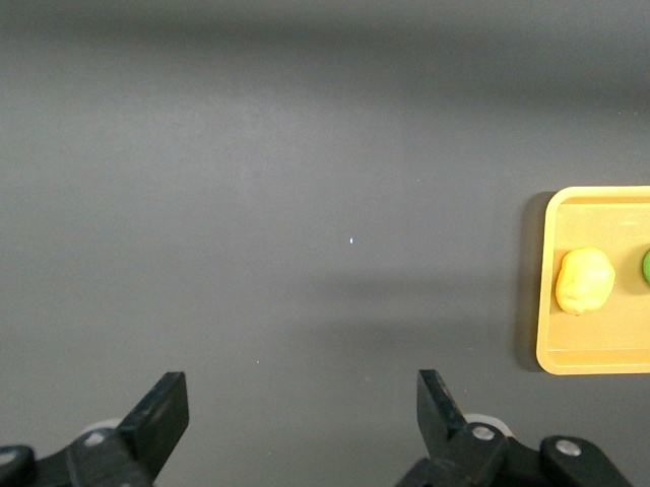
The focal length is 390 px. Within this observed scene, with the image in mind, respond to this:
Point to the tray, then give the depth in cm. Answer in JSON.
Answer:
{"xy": [594, 361], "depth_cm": 56.5}

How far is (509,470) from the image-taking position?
0.10 m

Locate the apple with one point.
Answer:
(646, 267)

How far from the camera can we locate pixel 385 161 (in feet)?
1.76

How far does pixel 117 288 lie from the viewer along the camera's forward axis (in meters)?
0.55

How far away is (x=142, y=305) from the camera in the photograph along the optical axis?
553 mm

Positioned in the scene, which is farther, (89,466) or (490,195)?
(490,195)

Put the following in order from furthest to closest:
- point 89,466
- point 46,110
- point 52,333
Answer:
1. point 52,333
2. point 46,110
3. point 89,466

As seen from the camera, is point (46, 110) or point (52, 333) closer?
point (46, 110)

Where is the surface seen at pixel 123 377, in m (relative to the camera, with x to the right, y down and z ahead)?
(-0.297, 0.189, 0.567)

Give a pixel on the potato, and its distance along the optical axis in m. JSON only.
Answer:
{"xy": [583, 282], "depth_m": 0.515}

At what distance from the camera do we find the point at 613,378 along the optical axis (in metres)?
0.59

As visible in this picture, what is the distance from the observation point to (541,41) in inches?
20.46

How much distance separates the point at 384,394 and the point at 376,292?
15.5cm

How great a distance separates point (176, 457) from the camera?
58.6 centimetres

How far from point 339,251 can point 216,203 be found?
0.18 meters

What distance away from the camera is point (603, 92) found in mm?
530

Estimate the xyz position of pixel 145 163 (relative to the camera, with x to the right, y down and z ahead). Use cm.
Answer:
(-24.5, -11.3, 52.7)

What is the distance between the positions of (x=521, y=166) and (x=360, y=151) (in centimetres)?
22.5

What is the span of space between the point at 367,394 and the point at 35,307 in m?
0.49
